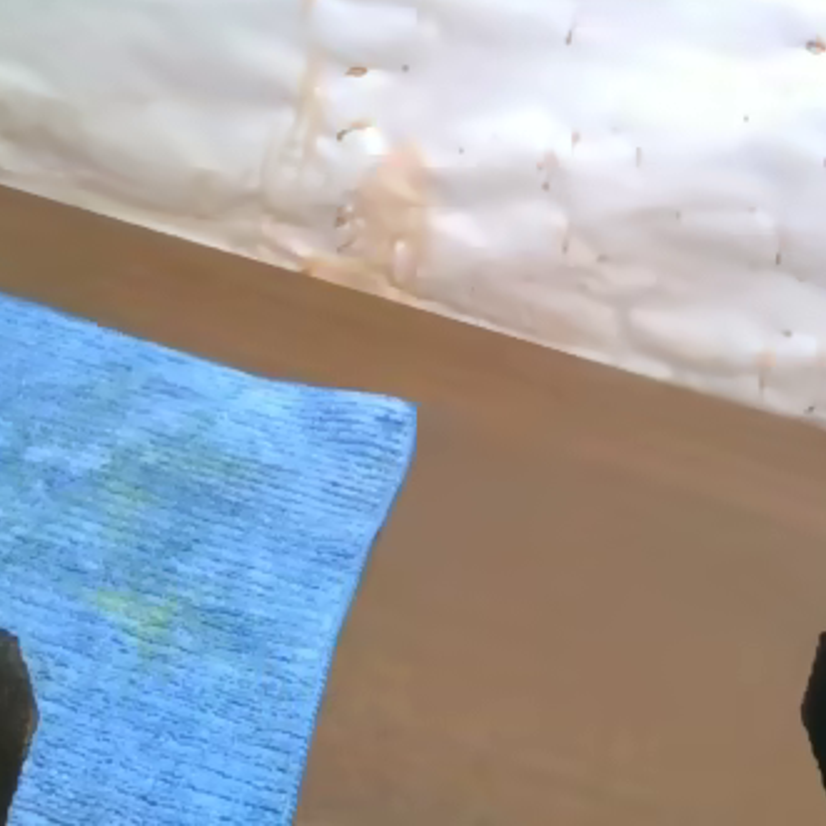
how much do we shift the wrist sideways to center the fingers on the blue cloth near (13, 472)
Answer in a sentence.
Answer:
The arm's lateral step to align the jaws with the blue cloth is 18.8 centimetres left.
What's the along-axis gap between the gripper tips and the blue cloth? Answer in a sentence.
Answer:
Depth-wise, along the approach, the blue cloth lies in front of the fingers by 22.2 centimetres.
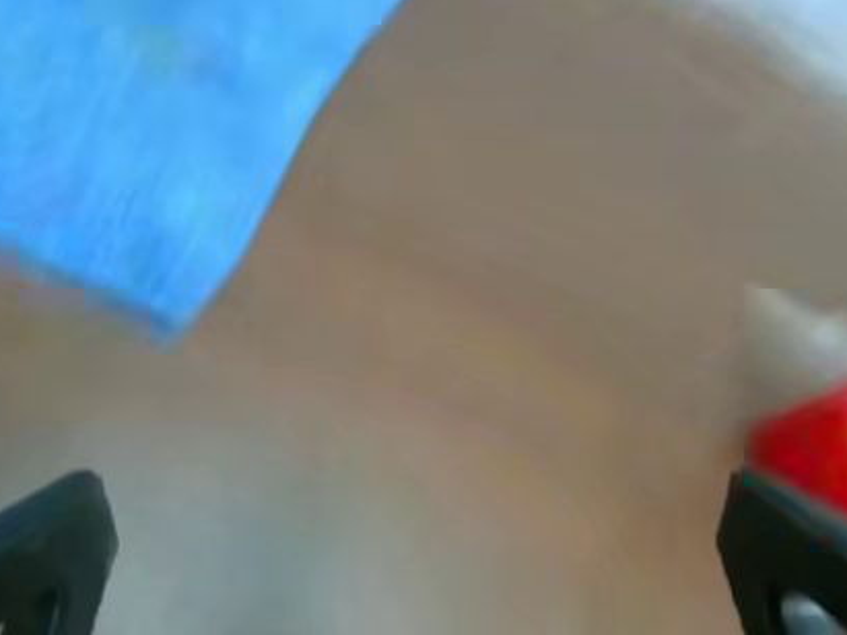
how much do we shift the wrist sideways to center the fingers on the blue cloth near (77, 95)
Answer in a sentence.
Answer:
The arm's lateral step to align the jaws with the blue cloth is 13.8 centimetres left.
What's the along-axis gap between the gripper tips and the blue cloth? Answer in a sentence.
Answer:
Depth-wise, along the approach, the blue cloth lies in front of the fingers by 18.3 centimetres.
